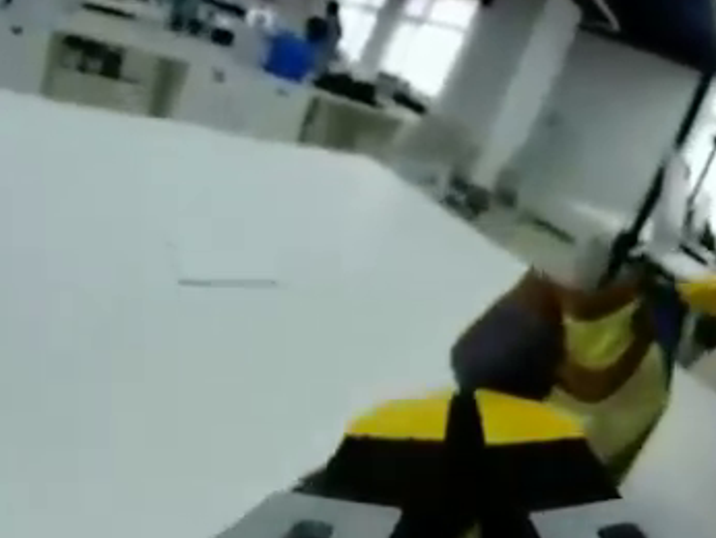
In this photo, of the spot at pixel column 369, row 437 and the spot at pixel column 623, row 106, the more distant one is the spot at pixel column 623, row 106.
The range from the camera to the spot at pixel column 588, row 470 is 3 inches.
In the depth comparison of the spot at pixel column 152, row 290 and the spot at pixel column 427, row 152, the closer one is the spot at pixel column 152, row 290.
Relative to the camera, the spot at pixel column 673, row 168 sits at a depth of 32 inches.
The camera is separated from the spot at pixel column 408, row 462 by 3 inches.
